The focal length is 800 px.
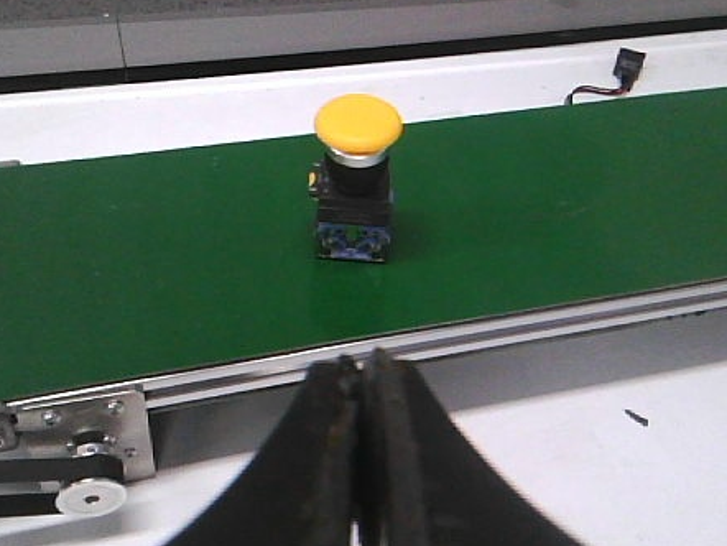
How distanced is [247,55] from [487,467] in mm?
571

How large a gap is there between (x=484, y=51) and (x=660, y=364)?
33.0cm

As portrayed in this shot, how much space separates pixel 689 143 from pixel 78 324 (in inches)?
13.59

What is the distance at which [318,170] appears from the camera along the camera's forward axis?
14.26 inches

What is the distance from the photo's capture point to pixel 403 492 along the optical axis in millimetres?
82

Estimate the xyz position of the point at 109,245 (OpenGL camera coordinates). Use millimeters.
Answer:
(-121, 13, -386)

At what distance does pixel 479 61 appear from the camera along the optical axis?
0.646m

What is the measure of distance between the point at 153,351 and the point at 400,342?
0.107m

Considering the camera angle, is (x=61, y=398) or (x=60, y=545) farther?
(x=60, y=545)

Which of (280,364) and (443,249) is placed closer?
(280,364)

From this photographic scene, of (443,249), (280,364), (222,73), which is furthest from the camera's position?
(222,73)

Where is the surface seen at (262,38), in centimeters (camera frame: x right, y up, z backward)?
(-7.7, 17.9, -60.8)

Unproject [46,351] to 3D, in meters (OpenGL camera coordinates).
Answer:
(-0.133, -0.032, -0.341)

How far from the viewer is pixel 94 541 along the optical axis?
0.359 meters

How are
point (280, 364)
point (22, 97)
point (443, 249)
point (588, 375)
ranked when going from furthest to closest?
point (22, 97)
point (588, 375)
point (443, 249)
point (280, 364)

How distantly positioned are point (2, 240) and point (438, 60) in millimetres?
383

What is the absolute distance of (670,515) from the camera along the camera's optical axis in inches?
15.10

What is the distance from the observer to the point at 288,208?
1.346 ft

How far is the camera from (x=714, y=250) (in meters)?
0.404

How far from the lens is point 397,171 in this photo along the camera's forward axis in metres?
0.435

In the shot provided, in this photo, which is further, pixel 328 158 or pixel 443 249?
pixel 443 249

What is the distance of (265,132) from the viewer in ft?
1.856

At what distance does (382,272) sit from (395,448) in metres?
0.293
